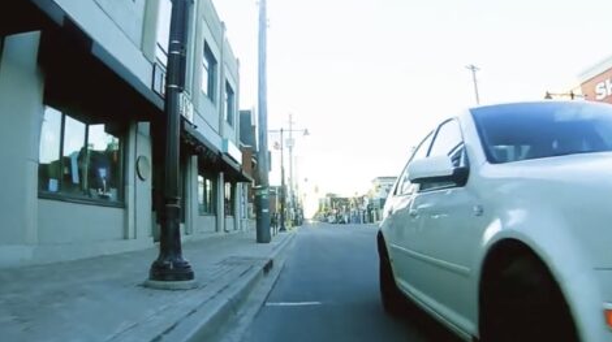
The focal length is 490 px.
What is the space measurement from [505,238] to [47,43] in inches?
291

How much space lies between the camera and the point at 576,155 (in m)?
2.39

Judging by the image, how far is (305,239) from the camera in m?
21.8

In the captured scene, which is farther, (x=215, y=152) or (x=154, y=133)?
(x=215, y=152)

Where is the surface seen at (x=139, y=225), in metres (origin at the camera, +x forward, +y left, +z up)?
(11.87, 4.03, -1.32)

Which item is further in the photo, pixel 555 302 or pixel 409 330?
pixel 409 330

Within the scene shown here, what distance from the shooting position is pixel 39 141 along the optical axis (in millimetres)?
7807

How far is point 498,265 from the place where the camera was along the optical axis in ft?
7.56

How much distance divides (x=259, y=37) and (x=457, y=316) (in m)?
17.3

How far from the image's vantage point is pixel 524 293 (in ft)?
6.59

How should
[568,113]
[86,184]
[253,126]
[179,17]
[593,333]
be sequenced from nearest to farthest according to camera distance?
[593,333] → [568,113] → [179,17] → [86,184] → [253,126]

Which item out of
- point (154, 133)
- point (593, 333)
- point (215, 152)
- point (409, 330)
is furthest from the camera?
point (215, 152)

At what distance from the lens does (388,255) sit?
4.77m

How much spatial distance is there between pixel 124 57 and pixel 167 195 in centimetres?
617

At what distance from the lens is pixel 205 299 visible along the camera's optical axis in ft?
16.0

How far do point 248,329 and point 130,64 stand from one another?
329 inches

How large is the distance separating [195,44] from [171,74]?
487 inches

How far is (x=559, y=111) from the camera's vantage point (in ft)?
11.0

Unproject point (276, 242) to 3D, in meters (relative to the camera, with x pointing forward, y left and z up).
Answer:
(17.45, 1.05, -2.52)

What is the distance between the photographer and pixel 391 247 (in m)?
4.61

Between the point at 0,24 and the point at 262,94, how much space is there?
499 inches

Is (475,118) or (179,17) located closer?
(475,118)

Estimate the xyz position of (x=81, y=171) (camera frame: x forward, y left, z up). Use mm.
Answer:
(9437, 4363, 0)
